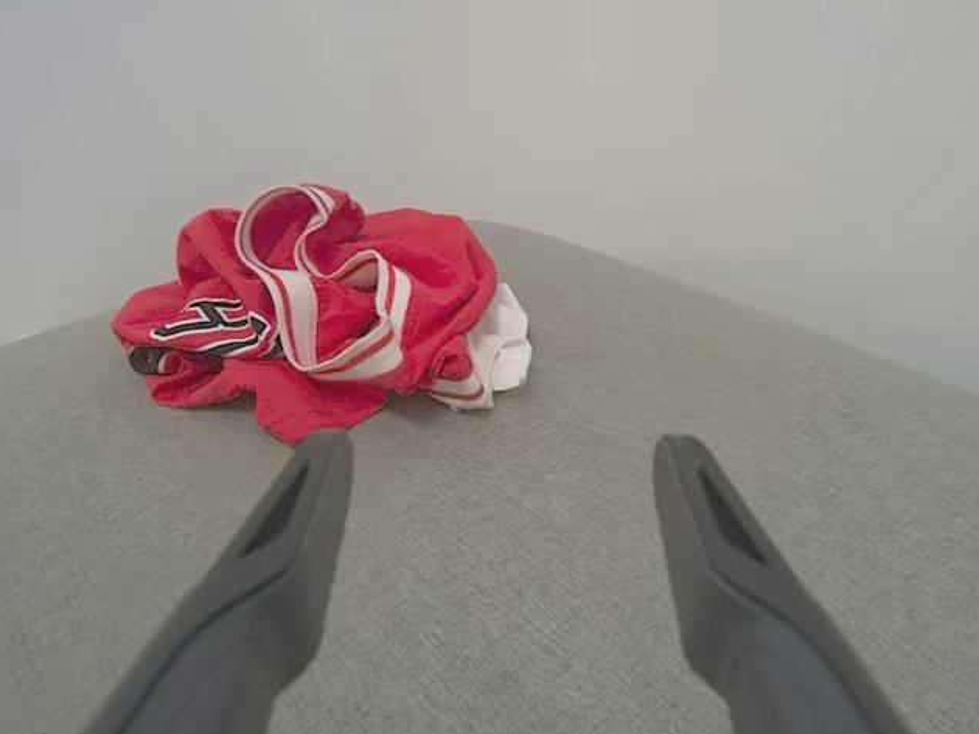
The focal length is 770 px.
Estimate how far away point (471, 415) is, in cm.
35.6
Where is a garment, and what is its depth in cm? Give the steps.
Pixel: (331, 308)
Edges: (122, 342), (496, 277)
Span in pixels = √((496 − 122)² + (342 − 277)²) = 380 px
Real span ≈ 19.7 cm
Distance from the camera = focal length × real span ÷ span in pixels = 770 × 19.7 ÷ 380 = 39.9 cm
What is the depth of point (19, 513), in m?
0.330
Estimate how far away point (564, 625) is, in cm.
24.9
